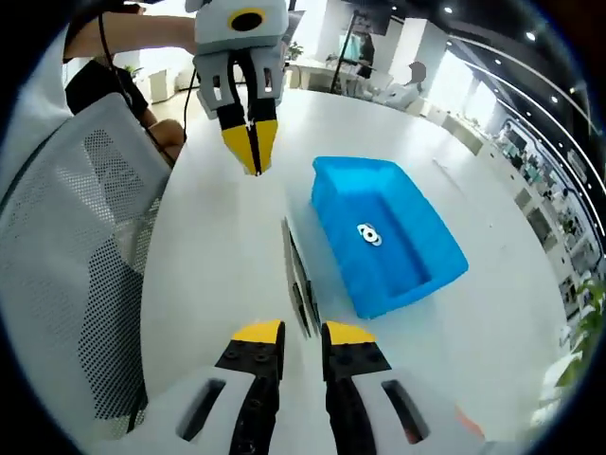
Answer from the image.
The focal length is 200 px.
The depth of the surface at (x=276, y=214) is 21.7 cm.
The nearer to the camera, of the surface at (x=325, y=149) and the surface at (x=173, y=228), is the surface at (x=173, y=228).
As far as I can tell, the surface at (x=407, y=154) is 39.9 cm from the camera.
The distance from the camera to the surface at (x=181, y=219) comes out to 19.0 cm.
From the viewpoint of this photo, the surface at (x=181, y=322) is 12.9 cm away.
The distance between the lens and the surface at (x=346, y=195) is 24.9 cm.
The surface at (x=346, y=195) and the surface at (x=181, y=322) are 22.9 cm apart.
